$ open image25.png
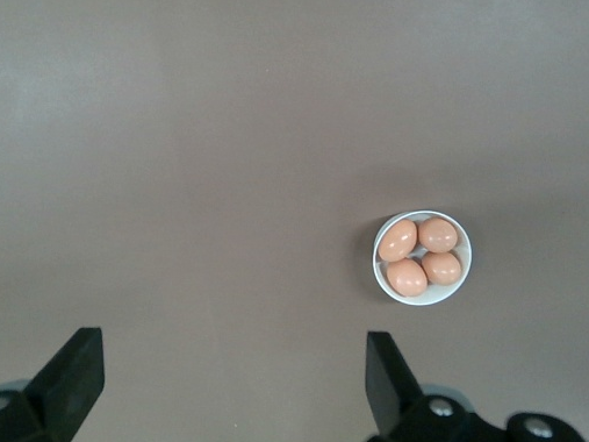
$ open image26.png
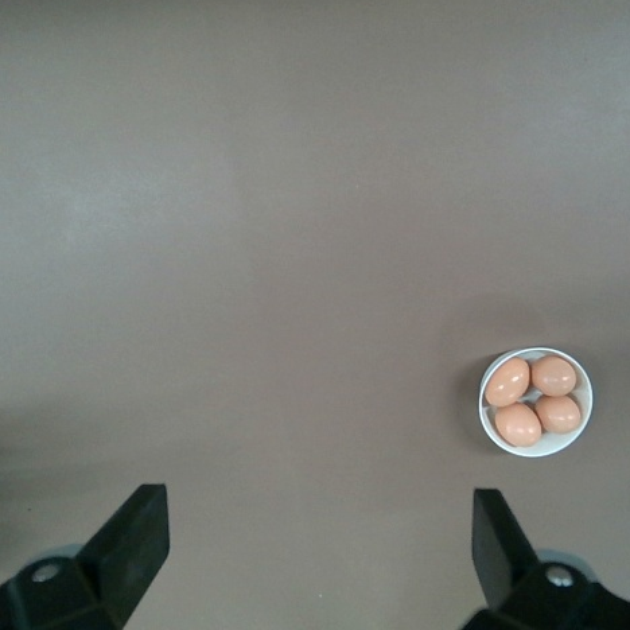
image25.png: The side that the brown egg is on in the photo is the right.
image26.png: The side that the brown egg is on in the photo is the right.
